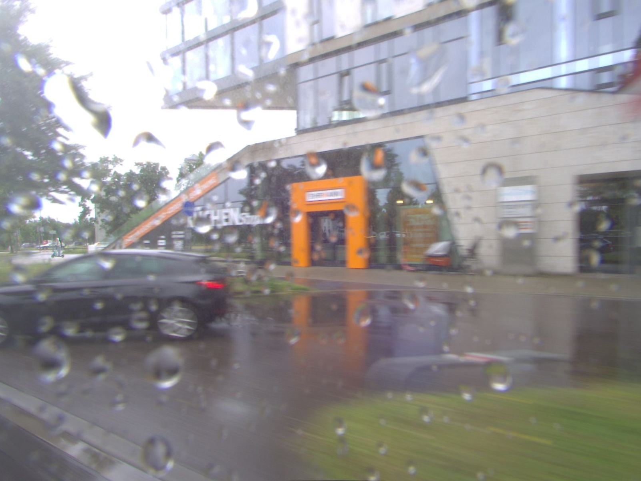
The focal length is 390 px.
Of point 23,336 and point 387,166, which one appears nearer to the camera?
point 23,336

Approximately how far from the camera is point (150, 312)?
6215mm

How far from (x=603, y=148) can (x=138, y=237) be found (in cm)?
2851

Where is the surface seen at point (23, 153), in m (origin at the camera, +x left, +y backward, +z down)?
(10.41, -14.24, -2.93)

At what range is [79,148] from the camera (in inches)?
603

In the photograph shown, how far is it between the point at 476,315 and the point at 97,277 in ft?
40.8

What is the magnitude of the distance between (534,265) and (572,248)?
1.44m

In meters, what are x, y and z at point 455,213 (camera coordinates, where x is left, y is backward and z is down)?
(-5.44, -15.68, -1.03)

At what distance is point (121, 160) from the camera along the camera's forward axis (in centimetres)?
6932

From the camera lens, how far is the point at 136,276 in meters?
6.27

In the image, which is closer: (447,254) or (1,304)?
(1,304)

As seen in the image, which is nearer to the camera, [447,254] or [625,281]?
[625,281]

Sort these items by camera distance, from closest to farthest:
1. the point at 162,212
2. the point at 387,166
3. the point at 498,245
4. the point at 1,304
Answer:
1. the point at 1,304
2. the point at 498,245
3. the point at 162,212
4. the point at 387,166

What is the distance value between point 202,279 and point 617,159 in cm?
1366

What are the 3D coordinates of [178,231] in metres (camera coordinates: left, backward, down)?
(9.34, -26.40, -0.55)

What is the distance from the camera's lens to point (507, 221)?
13934 millimetres

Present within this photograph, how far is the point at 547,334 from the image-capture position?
1376 centimetres

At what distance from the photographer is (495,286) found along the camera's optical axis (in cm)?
1204

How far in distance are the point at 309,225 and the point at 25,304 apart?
14.3 m

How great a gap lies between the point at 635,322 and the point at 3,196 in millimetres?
57936

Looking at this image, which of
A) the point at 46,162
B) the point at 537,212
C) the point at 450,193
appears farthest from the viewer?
the point at 450,193

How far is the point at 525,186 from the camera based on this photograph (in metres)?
13.6

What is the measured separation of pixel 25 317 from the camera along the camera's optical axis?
600 cm
